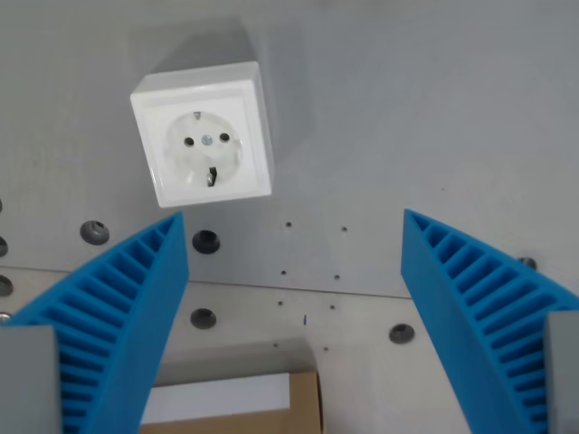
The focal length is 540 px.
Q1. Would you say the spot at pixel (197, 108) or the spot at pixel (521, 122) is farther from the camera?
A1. The spot at pixel (521, 122).

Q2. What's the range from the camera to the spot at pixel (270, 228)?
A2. 35.2 cm.

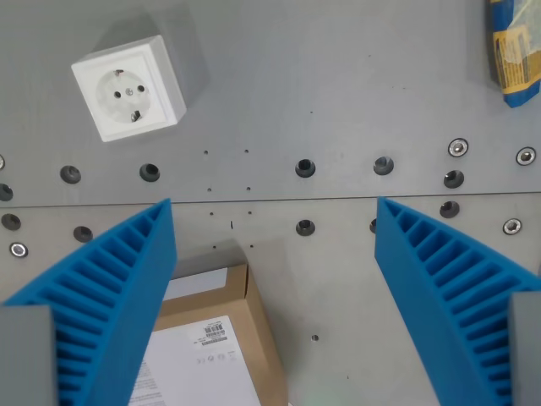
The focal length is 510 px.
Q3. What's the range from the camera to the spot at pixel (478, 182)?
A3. 47.0 cm.

